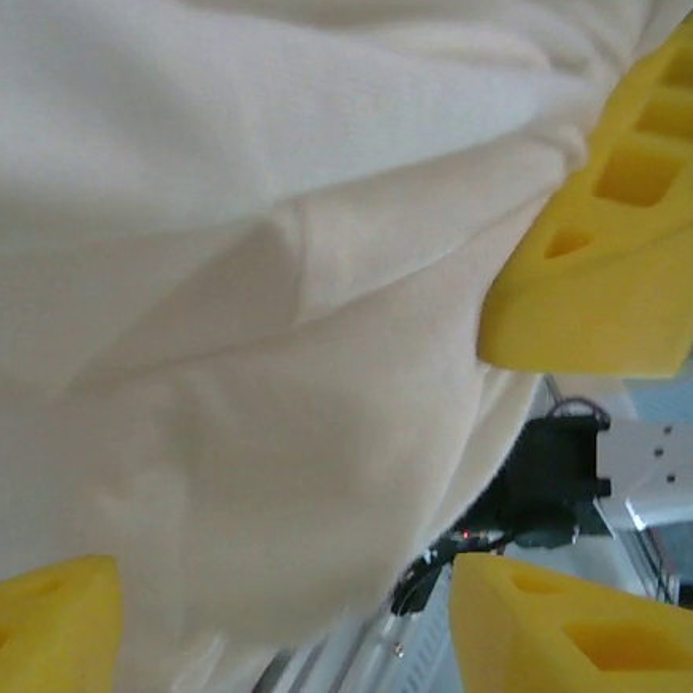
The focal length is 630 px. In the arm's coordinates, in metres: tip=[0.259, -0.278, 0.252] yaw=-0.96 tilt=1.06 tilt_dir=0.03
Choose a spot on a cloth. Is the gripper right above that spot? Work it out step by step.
Cloth: pixel (234, 388)
Going straight down, the gripper lands at: (234, 588)
Error right in the image ≈ -0.012 m
Error up in the image ≈ 0.028 m
Image right, in the arm's axes = (cos(yaw), sin(yaw)) = (cos(-0.96), sin(-0.96)) = (0.574, -0.819)
Image up, in the arm's axes = (-sin(yaw), cos(yaw)) = (0.819, 0.574)
Move = error right × image right + error up × image up = -0.012 × (0.574, -0.819) + 0.028 × (0.819, 0.574) = (0.016, 0.026) m
Target = tip + move = (0.259, -0.278) + (0.016, 0.026) = (0.275, -0.252) m
Distance to move = √(0.016² + 0.026²) = 0.031 m
Lined up (within 0.02 m)? 0.031 ≥ 0.02, so no
